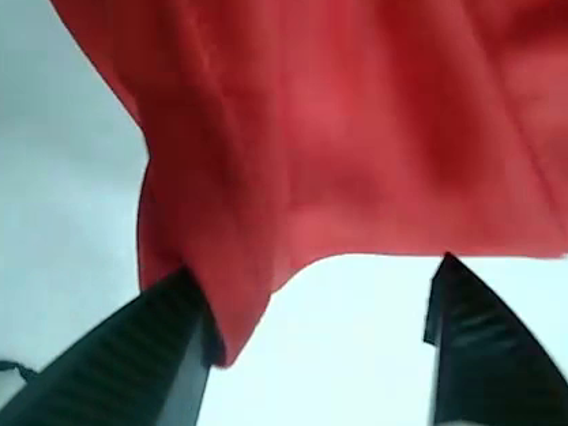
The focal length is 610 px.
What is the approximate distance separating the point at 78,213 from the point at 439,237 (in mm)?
93

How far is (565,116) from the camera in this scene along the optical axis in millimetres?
142

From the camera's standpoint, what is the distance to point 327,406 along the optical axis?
0.192 m

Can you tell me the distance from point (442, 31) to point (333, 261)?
0.066 m

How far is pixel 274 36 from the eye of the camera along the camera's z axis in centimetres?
12.8

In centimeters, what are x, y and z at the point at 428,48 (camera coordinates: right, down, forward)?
(3.2, -3.6, 13.4)

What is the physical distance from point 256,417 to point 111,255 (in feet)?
0.232

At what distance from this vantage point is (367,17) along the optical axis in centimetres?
13.2

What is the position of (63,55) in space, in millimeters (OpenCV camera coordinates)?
(-51, -36, 139)

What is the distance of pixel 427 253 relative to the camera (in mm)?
156

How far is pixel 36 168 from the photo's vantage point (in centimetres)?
15.4

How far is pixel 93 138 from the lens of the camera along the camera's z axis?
0.490 ft

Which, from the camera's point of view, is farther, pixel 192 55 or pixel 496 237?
pixel 496 237

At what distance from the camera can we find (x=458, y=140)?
0.466 feet

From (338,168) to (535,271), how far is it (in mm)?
64

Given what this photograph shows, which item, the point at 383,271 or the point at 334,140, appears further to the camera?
the point at 383,271

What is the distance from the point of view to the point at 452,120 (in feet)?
0.460

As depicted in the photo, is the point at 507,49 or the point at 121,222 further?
the point at 121,222

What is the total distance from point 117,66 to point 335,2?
1.93 inches

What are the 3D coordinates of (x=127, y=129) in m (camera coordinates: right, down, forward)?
(-0.038, -0.020, 0.148)

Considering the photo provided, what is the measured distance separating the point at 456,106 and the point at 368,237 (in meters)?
0.038
